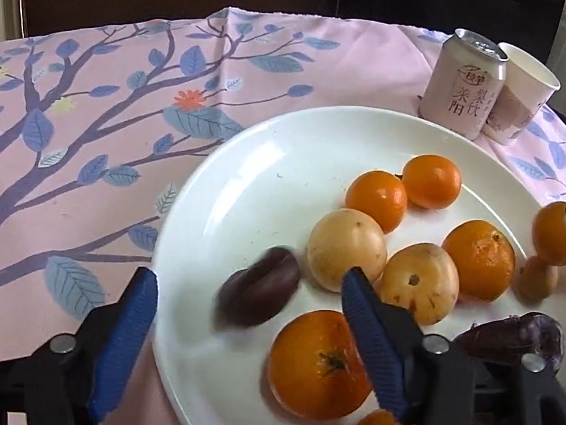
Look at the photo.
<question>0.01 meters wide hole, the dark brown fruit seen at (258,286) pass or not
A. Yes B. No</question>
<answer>B. No</answer>
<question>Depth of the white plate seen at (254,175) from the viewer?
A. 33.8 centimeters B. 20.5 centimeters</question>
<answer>B. 20.5 centimeters</answer>
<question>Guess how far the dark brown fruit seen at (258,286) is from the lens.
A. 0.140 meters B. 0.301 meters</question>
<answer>A. 0.140 meters</answer>
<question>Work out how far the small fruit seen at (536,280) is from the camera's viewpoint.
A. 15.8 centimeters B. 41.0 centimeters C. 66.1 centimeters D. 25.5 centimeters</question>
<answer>A. 15.8 centimeters</answer>
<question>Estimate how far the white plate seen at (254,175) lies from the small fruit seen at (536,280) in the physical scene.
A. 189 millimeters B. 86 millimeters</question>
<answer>A. 189 millimeters</answer>
